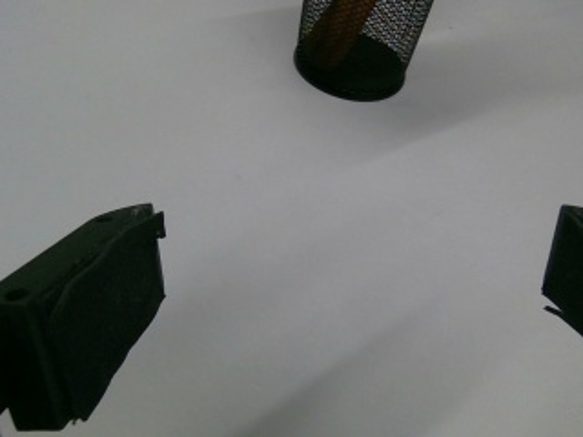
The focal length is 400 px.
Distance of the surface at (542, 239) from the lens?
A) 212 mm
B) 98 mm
A
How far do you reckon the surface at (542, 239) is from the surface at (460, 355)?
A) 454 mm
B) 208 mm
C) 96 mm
C
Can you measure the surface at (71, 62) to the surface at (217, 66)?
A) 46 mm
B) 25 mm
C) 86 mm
C
